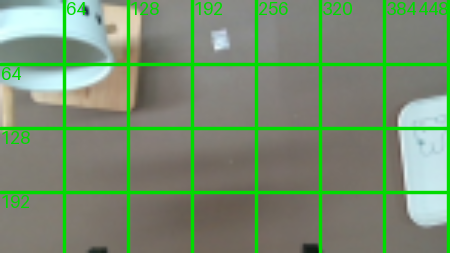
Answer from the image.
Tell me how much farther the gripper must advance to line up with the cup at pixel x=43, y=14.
8.0cm

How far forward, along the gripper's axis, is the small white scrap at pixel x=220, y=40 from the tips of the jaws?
38.2cm

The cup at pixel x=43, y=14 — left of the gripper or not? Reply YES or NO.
YES

